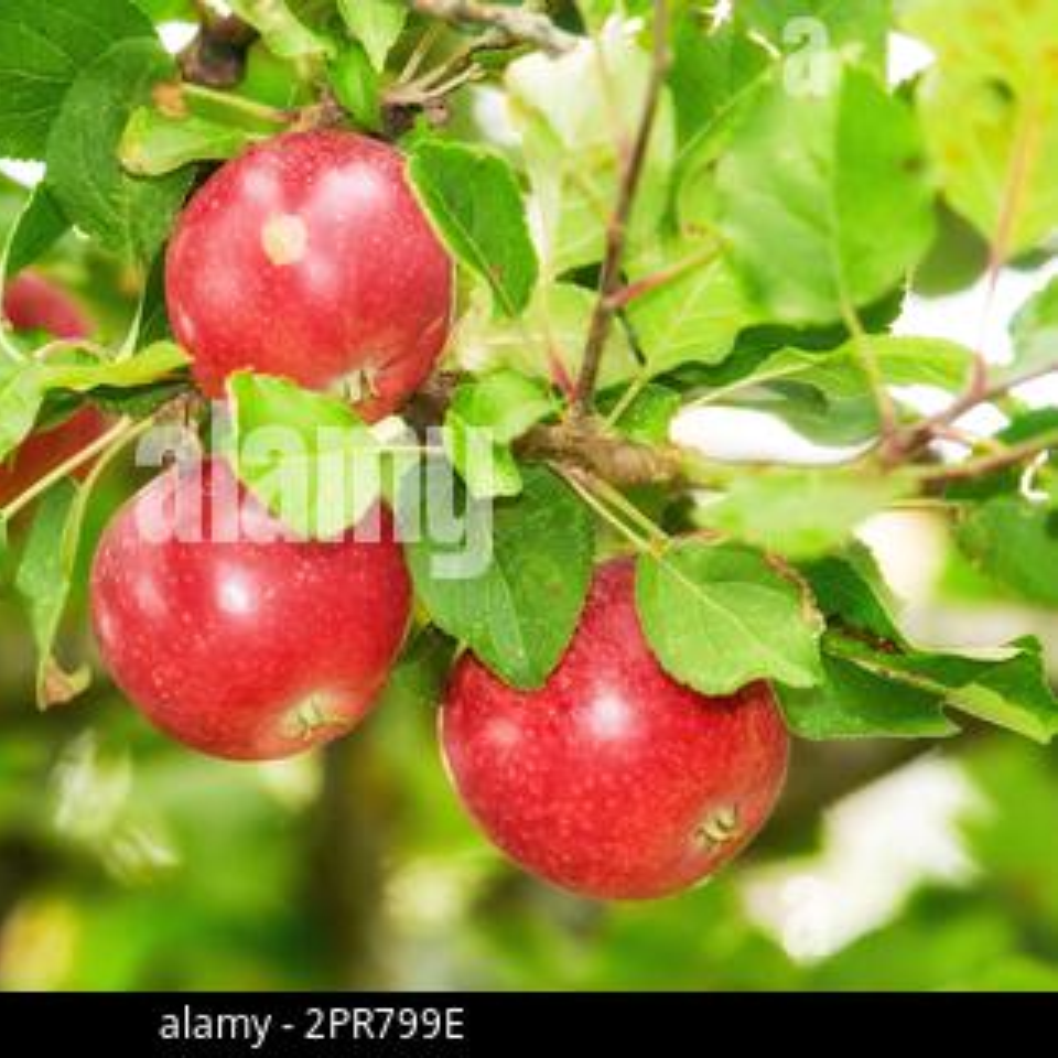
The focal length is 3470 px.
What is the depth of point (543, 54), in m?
0.63
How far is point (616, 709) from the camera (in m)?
0.69
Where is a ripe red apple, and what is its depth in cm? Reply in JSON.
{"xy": [613, 762], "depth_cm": 69.6}
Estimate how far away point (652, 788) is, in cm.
69.5
